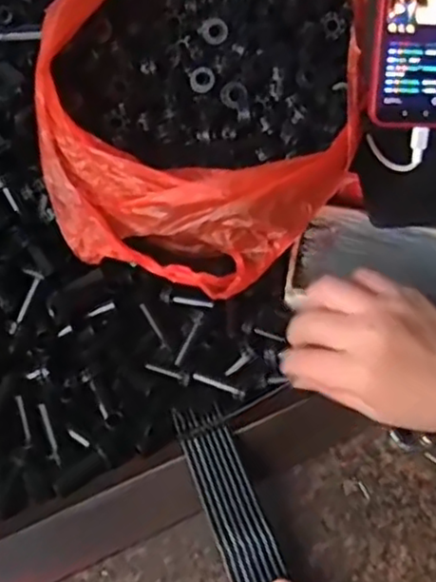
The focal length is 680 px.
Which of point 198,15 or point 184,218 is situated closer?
point 184,218

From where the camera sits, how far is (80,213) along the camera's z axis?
18.08 inches

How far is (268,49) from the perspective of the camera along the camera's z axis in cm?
47.7

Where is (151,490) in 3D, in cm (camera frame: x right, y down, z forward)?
(-3.7, 11.2, 40.7)

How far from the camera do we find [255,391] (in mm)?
441

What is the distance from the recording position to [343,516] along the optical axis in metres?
0.413

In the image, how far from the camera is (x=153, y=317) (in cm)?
46.4

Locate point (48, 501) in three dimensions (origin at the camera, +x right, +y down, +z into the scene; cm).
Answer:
(-9.4, 11.7, 40.4)

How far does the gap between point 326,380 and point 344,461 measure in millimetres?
74

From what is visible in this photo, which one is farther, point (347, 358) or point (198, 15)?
point (198, 15)

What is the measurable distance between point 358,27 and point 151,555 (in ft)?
1.145

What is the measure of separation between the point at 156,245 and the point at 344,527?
0.702 ft

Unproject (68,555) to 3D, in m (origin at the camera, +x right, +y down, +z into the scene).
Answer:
(-0.081, 0.144, 0.399)

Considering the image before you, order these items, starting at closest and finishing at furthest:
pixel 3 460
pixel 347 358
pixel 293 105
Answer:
1. pixel 347 358
2. pixel 3 460
3. pixel 293 105

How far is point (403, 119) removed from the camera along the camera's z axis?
445mm

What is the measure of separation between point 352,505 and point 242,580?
0.263ft

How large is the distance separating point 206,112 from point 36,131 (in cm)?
12.0

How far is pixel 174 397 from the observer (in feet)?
1.431

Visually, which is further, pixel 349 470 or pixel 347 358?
pixel 349 470

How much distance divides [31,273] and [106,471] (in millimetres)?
138

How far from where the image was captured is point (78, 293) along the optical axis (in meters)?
0.455

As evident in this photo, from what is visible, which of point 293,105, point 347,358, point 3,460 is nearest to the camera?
point 347,358

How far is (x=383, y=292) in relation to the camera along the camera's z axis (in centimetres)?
38.9
